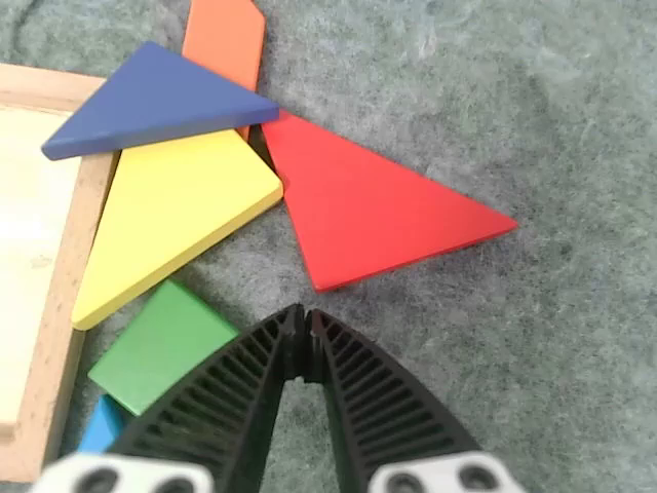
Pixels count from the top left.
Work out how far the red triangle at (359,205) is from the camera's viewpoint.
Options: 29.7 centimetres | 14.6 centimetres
14.6 centimetres
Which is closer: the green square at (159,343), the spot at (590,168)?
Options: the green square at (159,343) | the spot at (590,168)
the green square at (159,343)
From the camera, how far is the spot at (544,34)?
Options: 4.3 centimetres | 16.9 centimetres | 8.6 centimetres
16.9 centimetres
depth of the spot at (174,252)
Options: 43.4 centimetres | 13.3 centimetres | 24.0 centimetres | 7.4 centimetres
13.3 centimetres
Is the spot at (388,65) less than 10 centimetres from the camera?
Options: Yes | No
No
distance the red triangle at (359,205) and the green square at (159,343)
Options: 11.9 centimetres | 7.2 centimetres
7.2 centimetres
